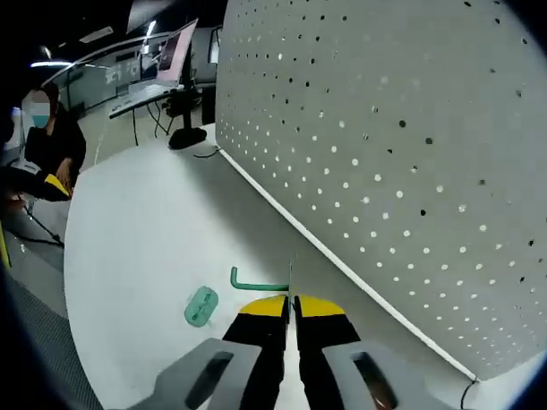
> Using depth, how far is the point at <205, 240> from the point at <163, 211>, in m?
0.093 m
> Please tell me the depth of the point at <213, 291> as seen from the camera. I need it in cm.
18.0 cm
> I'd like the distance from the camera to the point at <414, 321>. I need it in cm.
14.5 cm
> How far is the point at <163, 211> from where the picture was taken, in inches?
10.1 in
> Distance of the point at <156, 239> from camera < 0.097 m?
nope
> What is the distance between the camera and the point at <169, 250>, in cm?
21.3 cm
